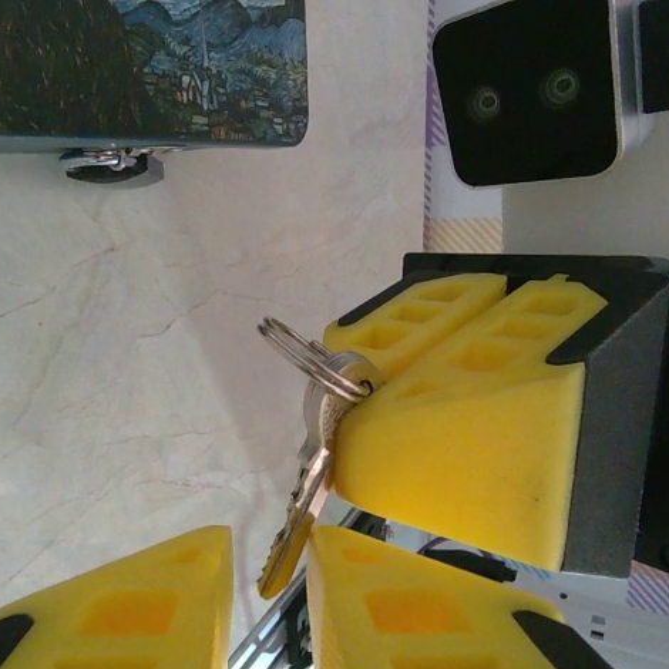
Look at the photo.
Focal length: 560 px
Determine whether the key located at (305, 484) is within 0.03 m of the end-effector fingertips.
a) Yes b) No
a
